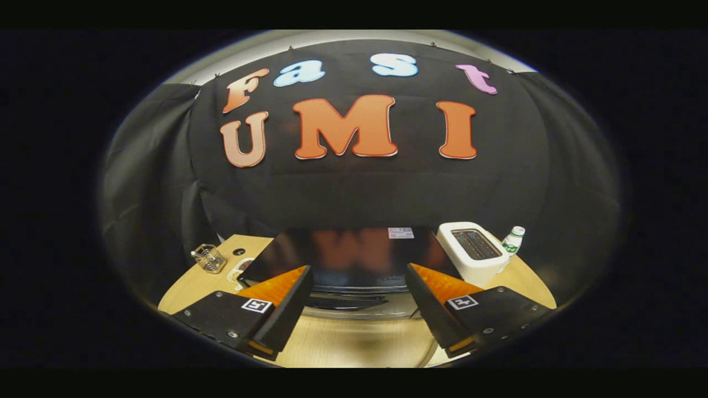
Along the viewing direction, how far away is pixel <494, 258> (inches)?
Roughly 11.8 inches from the viewpoint.
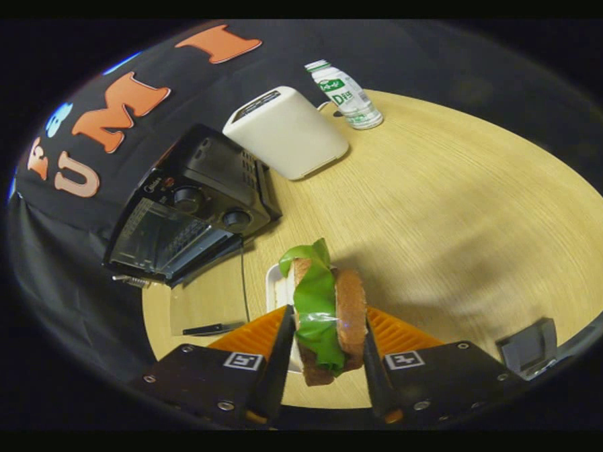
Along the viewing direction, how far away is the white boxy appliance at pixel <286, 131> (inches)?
Roughly 10.6 inches from the viewpoint.
